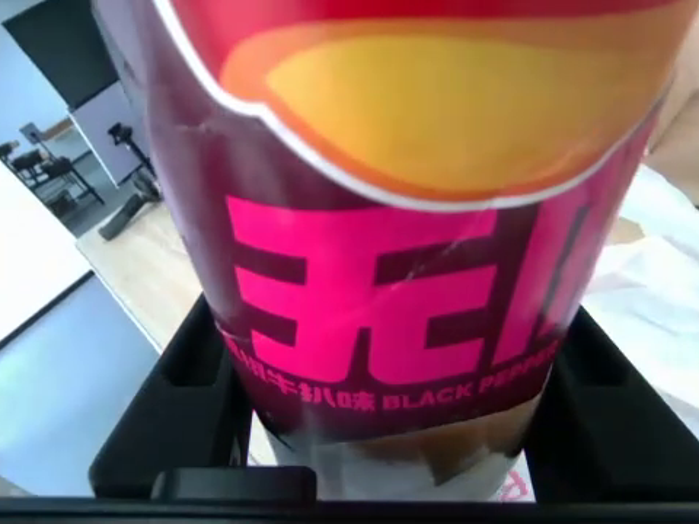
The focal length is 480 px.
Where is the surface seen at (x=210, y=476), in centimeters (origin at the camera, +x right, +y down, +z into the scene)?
(-1.8, 2.8, 6.1)

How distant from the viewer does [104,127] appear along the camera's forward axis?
4.246 ft

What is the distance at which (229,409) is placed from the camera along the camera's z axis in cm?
7.8

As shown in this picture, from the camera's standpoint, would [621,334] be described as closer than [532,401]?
No

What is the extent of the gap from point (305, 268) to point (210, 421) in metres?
0.03

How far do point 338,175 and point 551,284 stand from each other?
32 mm

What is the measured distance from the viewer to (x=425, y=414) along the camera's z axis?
0.229 ft

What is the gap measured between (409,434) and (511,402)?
0.02 m

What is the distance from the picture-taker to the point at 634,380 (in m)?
0.08

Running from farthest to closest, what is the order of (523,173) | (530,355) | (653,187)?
1. (653,187)
2. (530,355)
3. (523,173)

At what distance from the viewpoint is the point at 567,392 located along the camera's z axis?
79 mm

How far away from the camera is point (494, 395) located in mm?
71

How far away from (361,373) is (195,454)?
0.03 metres

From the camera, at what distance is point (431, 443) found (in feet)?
0.24

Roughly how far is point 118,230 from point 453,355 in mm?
962

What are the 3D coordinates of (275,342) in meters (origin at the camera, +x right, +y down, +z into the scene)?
(-0.010, 0.011, 0.065)

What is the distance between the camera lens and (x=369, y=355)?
6.2 centimetres

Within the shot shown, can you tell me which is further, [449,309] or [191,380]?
[191,380]

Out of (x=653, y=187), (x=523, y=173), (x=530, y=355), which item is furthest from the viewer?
(x=653, y=187)

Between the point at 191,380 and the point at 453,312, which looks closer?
the point at 453,312

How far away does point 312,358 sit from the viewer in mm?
65

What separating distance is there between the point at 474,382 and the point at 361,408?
1.6cm

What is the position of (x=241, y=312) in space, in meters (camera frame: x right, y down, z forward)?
(-0.015, 0.007, 0.065)
